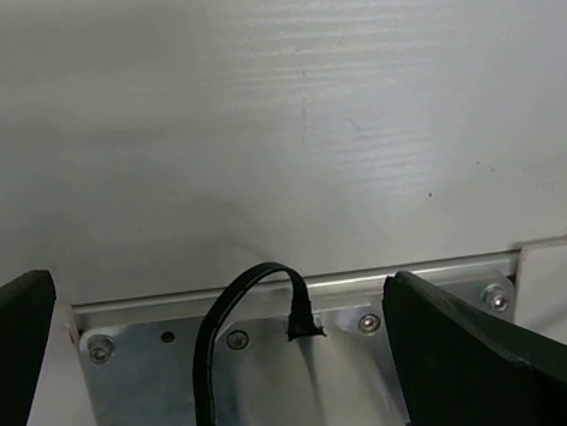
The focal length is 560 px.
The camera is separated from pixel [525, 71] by 23.3 cm.
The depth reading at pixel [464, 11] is 21.9 cm.
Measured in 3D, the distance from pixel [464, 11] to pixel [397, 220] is 8.9 cm.
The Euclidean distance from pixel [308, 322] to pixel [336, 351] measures 1.8 cm.
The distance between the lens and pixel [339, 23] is 21.3 cm.
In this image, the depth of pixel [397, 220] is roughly 25.1 cm.
